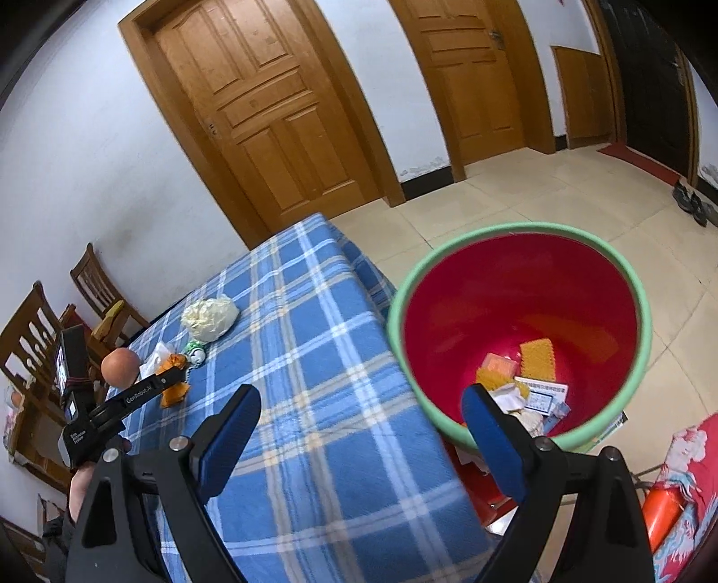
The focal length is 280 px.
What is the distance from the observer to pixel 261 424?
0.20m

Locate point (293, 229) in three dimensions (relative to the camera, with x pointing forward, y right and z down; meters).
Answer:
(0.424, -0.107, -0.134)

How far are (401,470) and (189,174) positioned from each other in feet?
5.37

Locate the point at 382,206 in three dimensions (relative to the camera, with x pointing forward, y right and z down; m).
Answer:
(1.638, 0.142, -0.664)

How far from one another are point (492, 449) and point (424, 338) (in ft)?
0.73

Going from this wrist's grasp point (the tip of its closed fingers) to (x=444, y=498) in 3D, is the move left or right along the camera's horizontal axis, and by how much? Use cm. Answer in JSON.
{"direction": "right", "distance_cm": 4.4}

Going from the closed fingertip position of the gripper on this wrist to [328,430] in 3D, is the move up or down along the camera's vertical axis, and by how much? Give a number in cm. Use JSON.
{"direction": "down", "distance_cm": 4.4}

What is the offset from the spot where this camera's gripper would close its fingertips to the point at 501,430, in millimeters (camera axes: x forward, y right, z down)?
(-55, 44, 1)

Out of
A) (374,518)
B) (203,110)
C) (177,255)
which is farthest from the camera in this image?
(177,255)

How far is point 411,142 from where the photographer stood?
1.33m

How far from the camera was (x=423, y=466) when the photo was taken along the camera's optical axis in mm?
136

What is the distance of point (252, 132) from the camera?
4.249ft

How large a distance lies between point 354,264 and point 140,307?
1.95 meters

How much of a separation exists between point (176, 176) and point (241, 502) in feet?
5.32

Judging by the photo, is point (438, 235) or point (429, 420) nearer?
point (429, 420)

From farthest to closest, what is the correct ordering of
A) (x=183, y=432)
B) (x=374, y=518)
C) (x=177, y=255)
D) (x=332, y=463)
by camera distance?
(x=177, y=255) > (x=183, y=432) > (x=332, y=463) > (x=374, y=518)

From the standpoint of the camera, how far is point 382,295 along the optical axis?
0.53 m

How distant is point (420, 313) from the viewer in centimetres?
28.5

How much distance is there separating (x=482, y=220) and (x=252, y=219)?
1.31 m

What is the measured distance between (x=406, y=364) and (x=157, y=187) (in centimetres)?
168.1

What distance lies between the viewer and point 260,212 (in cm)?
164.7

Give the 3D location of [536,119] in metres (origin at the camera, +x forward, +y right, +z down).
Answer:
(1.339, 1.301, -1.418)

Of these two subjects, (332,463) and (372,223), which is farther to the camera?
(372,223)

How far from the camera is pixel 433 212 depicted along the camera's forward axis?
54.41 inches

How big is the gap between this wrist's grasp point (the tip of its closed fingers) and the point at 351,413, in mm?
58

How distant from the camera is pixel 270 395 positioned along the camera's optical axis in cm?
21.4
